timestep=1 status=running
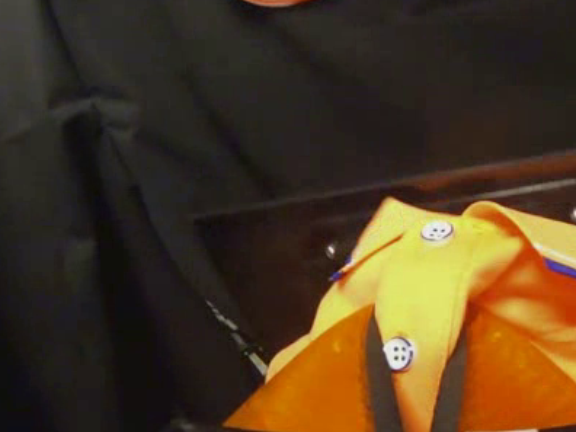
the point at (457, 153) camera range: 57.5 centimeters
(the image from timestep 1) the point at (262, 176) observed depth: 76.1 centimeters
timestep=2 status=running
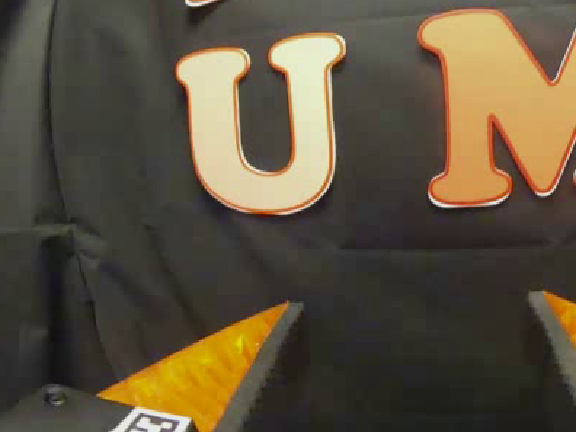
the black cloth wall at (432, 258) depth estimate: 65.4 centimeters
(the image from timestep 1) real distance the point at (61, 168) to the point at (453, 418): 69.7 centimeters
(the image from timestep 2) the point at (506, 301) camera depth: 62.1 centimeters
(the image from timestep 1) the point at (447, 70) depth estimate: 51.4 centimeters
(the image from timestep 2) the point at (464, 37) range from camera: 56.9 centimeters
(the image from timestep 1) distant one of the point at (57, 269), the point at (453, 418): the point at (57, 269)
